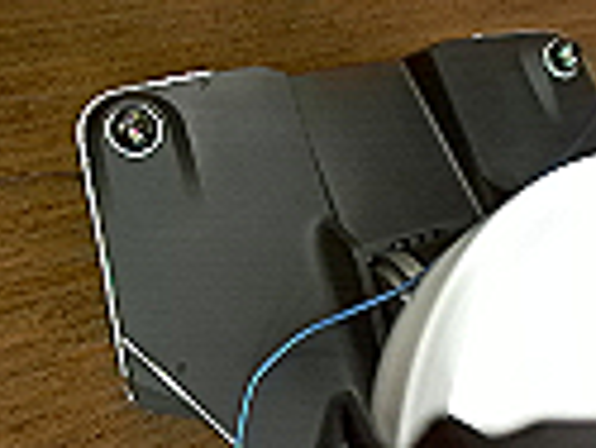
Estimate depth: pixel (x=236, y=417). Measure in m. A rough figure will do. -> Estimated at 0.37 m.
Which is more close to camera, pixel (x=531, y=45) or pixel (x=388, y=264)? -> Closer: pixel (x=388, y=264)
Pixel (x=212, y=88) and pixel (x=359, y=421): which is further from the camera? -> Pixel (x=212, y=88) sits farther back.
Would you say pixel (x=159, y=383) lies more than 0.2 m from where the camera is? Return a boolean. -> True
